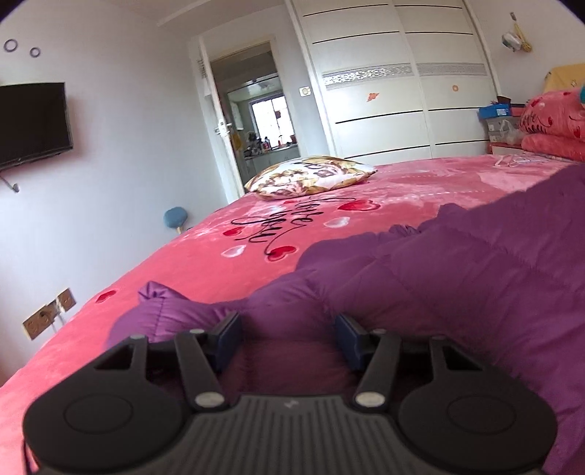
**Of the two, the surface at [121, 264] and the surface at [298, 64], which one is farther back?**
The surface at [298, 64].

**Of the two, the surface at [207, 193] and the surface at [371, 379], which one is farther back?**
The surface at [207, 193].

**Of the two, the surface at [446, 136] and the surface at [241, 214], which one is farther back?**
The surface at [446, 136].

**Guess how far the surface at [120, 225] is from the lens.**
1.38 m.

